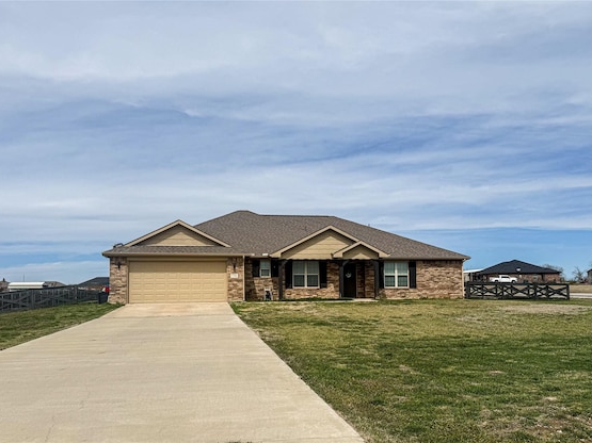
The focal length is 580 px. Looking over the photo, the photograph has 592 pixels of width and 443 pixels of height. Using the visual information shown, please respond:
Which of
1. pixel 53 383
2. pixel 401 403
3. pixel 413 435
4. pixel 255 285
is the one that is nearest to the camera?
pixel 413 435

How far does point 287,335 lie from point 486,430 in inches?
355

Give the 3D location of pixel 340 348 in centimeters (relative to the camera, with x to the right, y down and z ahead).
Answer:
(96, 273, 1245)

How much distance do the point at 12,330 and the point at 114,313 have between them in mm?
5055

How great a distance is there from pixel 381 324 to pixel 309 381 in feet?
30.8

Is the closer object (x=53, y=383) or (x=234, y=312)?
(x=53, y=383)

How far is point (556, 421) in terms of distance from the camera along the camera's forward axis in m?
6.48

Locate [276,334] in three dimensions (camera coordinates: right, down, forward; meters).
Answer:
(-0.50, 2.96, 15.11)

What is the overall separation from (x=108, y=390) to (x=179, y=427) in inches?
103

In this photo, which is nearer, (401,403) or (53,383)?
(401,403)

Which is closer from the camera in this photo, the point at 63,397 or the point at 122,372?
the point at 63,397

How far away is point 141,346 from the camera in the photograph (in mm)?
13414

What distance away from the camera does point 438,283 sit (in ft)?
106

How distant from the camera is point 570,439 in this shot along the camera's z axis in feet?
19.2

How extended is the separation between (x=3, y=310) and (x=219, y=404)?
22.3m

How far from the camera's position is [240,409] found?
7.23 metres

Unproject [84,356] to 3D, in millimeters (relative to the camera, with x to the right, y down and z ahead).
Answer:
(-4392, 2808, 12057)

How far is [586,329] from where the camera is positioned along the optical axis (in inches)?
636

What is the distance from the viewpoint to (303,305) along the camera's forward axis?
85.2 feet

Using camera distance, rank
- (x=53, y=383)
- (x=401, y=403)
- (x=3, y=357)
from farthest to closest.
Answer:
(x=3, y=357)
(x=53, y=383)
(x=401, y=403)

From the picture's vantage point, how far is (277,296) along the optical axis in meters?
30.3

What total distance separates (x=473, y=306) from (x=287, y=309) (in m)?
8.55

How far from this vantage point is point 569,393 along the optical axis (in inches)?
308
